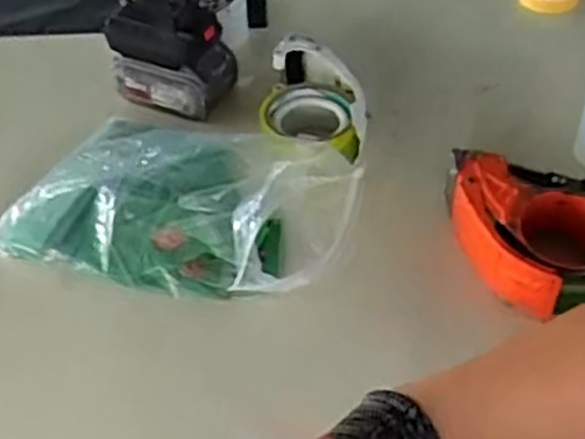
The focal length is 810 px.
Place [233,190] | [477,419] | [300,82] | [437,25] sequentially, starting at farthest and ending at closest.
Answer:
[437,25]
[300,82]
[233,190]
[477,419]

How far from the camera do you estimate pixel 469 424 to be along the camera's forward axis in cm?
42.0

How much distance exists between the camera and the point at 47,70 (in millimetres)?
839

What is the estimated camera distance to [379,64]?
0.855 m

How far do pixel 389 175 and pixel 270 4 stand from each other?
1.006ft

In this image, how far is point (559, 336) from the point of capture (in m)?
0.422

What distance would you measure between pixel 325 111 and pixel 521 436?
1.302ft

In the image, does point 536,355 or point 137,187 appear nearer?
point 536,355

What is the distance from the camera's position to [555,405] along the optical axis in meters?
0.421

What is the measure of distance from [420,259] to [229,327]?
17.4 centimetres

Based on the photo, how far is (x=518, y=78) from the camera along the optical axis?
0.812 meters

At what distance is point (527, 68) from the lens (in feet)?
2.686

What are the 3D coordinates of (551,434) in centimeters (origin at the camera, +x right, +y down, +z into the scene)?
(13.7, 11.3, 42.3)

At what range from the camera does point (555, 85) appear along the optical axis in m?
0.787

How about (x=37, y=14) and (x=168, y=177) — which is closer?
(x=168, y=177)

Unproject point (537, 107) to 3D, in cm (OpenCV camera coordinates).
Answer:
(23.6, -10.8, 77.2)

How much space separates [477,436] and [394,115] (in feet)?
1.392

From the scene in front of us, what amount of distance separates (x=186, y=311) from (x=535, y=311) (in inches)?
10.64

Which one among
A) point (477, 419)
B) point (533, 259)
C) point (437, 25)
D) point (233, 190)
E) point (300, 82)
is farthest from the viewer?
point (437, 25)

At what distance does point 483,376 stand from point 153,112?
493mm

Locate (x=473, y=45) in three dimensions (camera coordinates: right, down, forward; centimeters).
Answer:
(19.5, -18.7, 86.6)

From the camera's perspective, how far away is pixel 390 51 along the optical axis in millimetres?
871
